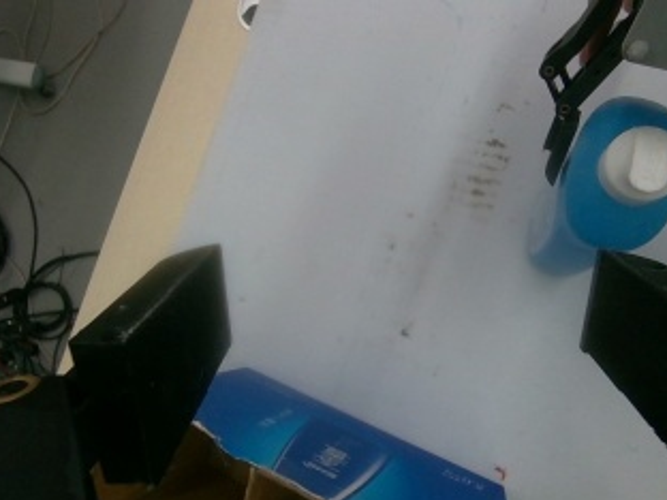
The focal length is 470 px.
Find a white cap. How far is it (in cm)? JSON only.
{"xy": [644, 157], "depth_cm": 19.6}
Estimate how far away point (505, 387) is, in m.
0.382
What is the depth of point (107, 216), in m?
1.296
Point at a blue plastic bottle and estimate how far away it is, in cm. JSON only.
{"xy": [606, 210], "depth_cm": 22.3}
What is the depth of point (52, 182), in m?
1.346
